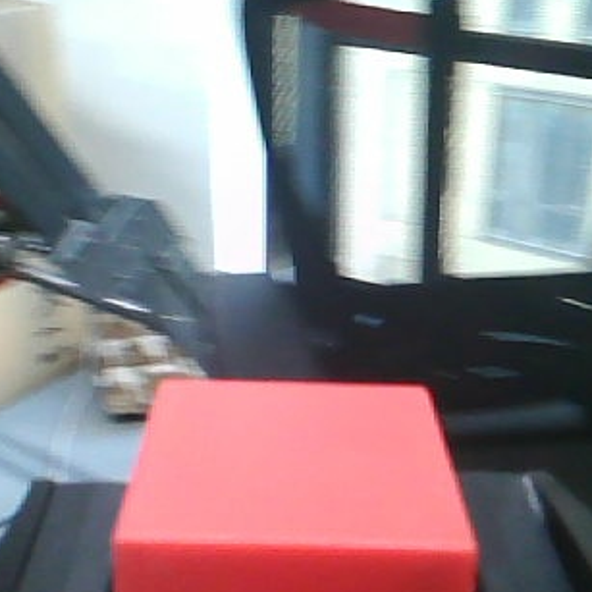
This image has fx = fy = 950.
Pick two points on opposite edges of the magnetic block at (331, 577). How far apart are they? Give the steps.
True span: about 3.5 cm
Edges: (114, 577), (477, 577)
Apparent span = 477 - 114 = 363 px
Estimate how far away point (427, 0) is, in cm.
96.2
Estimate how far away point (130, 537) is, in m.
0.08
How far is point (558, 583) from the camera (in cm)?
9.1
